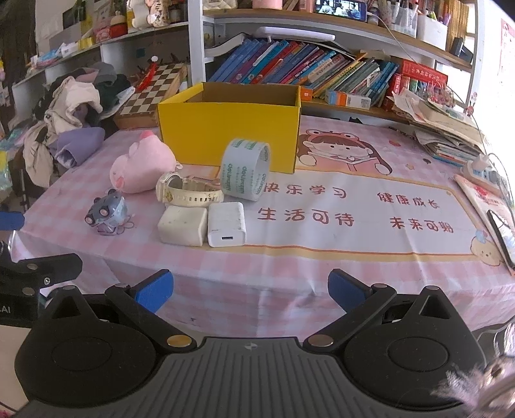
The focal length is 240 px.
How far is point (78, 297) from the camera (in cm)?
6.7
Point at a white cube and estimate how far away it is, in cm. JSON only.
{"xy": [181, 225], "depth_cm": 26.7}
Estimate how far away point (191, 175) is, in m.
0.399
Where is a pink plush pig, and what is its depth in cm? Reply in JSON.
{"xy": [136, 171], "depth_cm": 32.3}
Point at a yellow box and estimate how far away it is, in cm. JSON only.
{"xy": [208, 115], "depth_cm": 35.6}
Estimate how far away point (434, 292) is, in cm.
6.9
